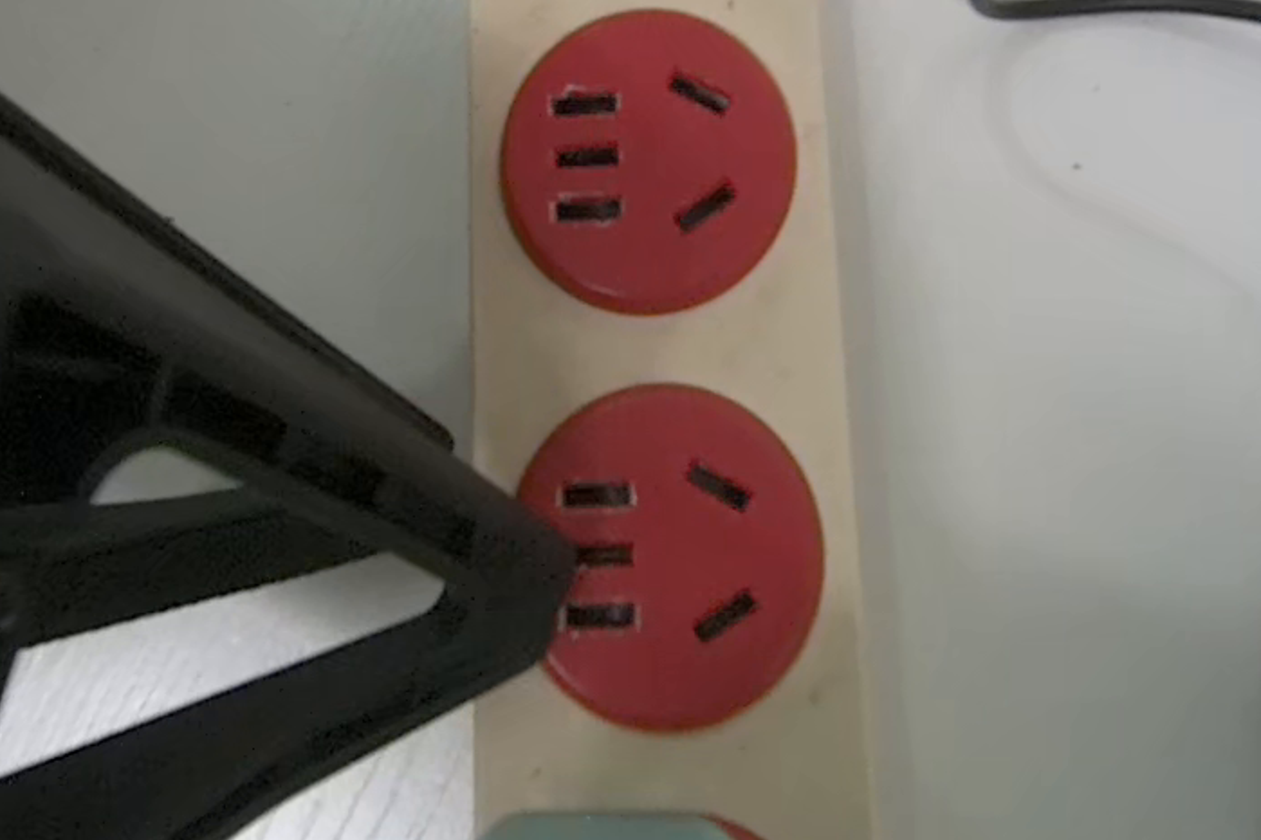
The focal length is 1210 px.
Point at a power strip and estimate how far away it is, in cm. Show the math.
Position in the image: (662, 359)
Edge pixels: (473, 155), (825, 134)
Apparent size = √((825 - 473)² + (155 - 134)²) = 353 px
True size ≈ 4.5 cm
Distance = focal length × true size / apparent size = 1210 × 4.5 / 353 = 15.4 cm
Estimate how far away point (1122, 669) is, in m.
0.16
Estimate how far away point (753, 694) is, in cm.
13.9
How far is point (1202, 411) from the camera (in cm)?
16.9
